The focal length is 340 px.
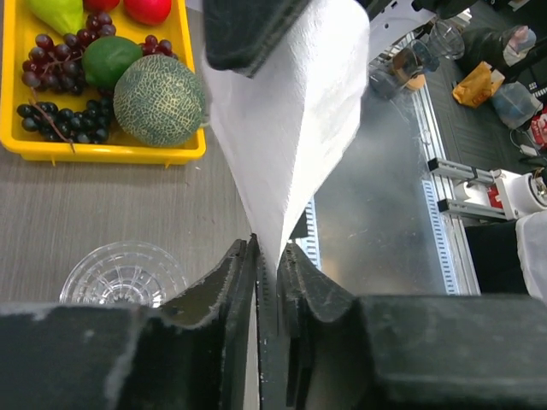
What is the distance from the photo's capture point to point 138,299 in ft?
1.472

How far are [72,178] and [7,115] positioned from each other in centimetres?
10.3

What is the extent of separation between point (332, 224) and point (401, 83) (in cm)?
47.1

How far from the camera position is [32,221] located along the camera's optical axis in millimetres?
420

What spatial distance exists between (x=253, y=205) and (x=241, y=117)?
0.105 feet

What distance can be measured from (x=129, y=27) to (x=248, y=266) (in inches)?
24.44

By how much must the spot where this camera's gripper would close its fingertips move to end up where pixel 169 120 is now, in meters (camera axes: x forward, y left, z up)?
(0.267, 0.127, 0.125)

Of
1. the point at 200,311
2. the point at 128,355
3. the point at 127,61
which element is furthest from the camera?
the point at 127,61

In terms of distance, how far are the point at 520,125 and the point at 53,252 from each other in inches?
152.26

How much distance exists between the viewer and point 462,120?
286.0 cm

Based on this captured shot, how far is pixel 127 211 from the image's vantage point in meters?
0.480

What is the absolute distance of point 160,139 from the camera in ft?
1.436

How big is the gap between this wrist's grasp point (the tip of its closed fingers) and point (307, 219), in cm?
48.3

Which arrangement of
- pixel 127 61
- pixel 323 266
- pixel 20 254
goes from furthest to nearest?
pixel 323 266 > pixel 127 61 > pixel 20 254

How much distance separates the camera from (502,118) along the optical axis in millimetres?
3158

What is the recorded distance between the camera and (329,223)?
2.132 ft

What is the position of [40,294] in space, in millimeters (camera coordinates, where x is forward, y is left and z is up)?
(400, 282, -106)

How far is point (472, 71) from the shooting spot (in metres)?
2.848

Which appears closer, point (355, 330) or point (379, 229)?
point (355, 330)

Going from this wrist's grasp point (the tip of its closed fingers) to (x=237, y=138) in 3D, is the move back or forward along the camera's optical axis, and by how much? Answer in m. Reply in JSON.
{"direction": "back", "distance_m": 0.027}

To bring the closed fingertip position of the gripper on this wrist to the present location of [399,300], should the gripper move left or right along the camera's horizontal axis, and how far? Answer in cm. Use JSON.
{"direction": "right", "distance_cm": 1.7}

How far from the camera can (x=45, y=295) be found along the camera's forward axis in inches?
15.82

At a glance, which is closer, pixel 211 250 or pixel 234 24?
pixel 234 24

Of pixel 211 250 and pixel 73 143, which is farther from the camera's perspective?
pixel 211 250

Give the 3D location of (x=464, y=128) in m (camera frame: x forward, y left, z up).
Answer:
(2.814, -1.609, 0.662)

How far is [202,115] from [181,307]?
412 mm

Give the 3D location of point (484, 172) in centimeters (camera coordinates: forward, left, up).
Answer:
(95.4, -60.2, 9.7)
